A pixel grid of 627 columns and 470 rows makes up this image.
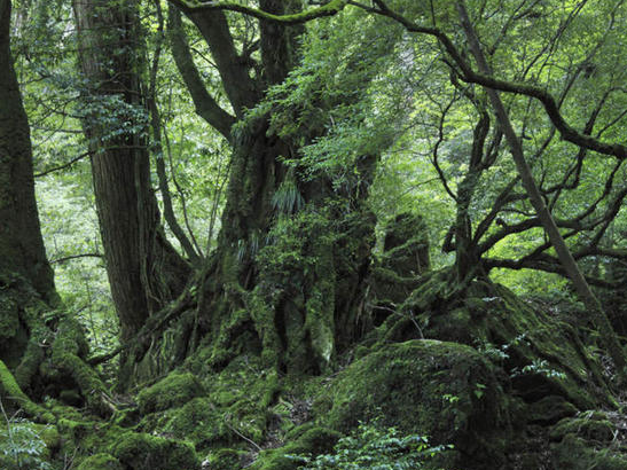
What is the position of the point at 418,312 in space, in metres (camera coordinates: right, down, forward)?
(1.22, 0.91, 7.84)

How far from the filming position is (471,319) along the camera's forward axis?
7.47m

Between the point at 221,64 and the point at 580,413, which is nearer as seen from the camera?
the point at 580,413

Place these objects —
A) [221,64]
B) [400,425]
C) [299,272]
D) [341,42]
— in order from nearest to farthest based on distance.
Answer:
[400,425], [341,42], [299,272], [221,64]

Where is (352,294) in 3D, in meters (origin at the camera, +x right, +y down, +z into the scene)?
(0.49, 0.76, 8.53)

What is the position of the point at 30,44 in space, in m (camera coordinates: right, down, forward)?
(-4.31, -2.91, 9.92)

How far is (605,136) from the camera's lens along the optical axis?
838 centimetres

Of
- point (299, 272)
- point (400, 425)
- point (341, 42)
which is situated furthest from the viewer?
point (299, 272)

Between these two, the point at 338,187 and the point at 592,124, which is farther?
the point at 338,187

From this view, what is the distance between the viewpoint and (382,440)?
12.7 feet

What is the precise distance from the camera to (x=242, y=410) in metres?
6.57

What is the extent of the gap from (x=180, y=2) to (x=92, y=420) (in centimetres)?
430

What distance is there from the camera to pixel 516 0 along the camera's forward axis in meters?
7.06

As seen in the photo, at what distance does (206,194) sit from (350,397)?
7445 millimetres

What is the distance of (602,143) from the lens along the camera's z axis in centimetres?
546

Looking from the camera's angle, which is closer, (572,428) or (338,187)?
(572,428)

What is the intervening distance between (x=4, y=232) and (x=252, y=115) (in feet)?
11.6

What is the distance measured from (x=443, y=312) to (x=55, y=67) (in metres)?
7.27

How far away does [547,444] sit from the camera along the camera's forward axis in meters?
6.41

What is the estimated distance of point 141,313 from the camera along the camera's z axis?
1027cm

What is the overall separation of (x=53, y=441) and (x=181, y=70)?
6203 millimetres

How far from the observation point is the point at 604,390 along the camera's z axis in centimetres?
740

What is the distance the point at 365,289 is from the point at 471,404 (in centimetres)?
310
